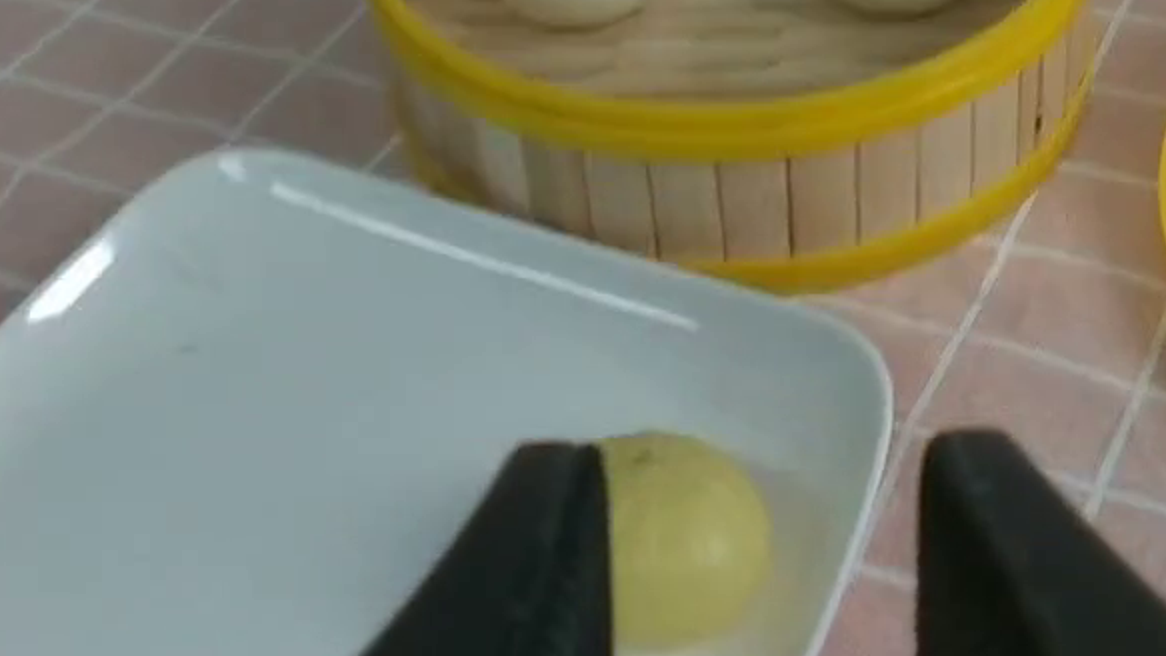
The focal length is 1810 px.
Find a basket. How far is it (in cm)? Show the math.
Location: (767, 137)
Opposite edges: (373, 10), (1083, 10)
Size in the image = 1083 − 373 = 710 px
Actual size ≈ 20.1 cm
Depth = focal length × actual size ÷ size in the image = 1810 × 20.1 ÷ 710 = 51.2 cm
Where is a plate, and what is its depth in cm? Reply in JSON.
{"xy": [63, 603], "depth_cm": 43.7}
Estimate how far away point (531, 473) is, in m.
0.110
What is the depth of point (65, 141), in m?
0.586
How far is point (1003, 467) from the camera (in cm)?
11.0
